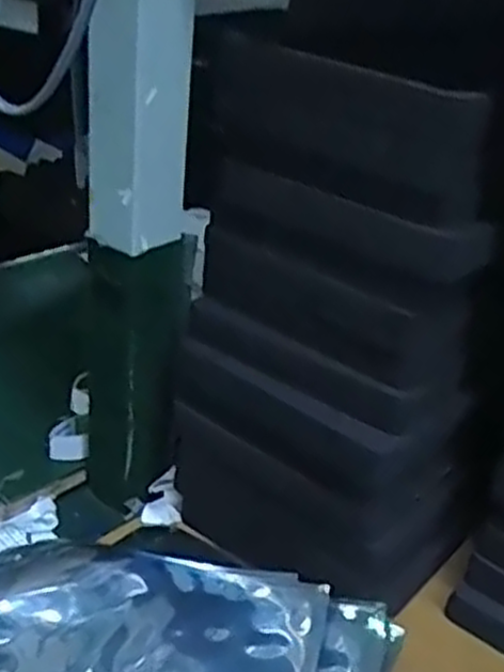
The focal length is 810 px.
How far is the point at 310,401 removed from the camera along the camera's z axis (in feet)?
1.52

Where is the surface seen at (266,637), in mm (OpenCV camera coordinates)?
(8, 170, 444)

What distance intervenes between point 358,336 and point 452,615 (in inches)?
7.39

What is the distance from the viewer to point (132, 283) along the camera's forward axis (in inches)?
18.45

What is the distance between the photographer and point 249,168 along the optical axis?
449 millimetres

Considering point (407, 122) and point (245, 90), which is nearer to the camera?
point (407, 122)

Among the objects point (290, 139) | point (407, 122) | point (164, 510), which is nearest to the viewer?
point (407, 122)

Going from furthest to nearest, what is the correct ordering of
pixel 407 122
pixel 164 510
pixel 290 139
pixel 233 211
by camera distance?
pixel 164 510 → pixel 233 211 → pixel 290 139 → pixel 407 122

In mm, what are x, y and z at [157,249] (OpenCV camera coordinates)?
(-55, -49, 472)

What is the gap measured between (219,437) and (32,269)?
43.5 cm

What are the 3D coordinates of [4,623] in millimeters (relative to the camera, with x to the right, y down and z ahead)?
(-140, 162, 438)

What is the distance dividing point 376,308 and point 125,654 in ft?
0.77

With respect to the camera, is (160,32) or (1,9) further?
(1,9)

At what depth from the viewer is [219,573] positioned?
18.74 inches

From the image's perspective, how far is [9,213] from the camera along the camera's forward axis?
3.818 ft

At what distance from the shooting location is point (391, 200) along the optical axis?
1.332ft

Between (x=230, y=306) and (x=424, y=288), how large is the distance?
126 mm

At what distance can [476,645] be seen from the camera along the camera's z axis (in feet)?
1.54

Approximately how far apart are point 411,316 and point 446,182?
0.07 m

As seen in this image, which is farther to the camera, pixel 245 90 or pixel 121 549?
pixel 121 549

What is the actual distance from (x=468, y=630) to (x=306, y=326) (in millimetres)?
210

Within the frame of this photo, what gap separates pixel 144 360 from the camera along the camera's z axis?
0.50 meters

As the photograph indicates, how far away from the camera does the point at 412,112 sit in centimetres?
37.8
